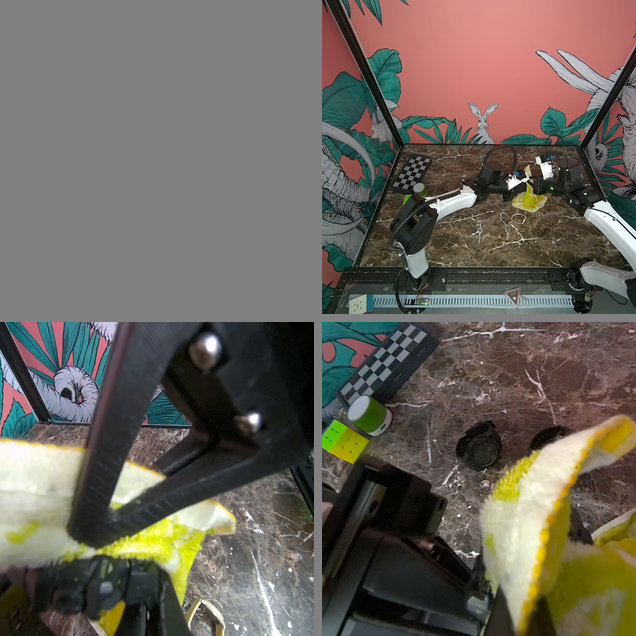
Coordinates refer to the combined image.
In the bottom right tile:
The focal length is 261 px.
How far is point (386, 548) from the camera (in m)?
0.109
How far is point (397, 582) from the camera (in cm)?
10.5
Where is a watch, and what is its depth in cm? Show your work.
Pixel: (480, 452)
Edge pixels: (456, 457), (500, 438)
Apparent span = √((500 - 456)² + (457 - 438)²) = 48 px
True span ≈ 7.2 cm
Depth = focal length · true span / apparent span = 261 · 7.2 / 48 = 39.1 cm
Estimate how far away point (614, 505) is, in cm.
31.7
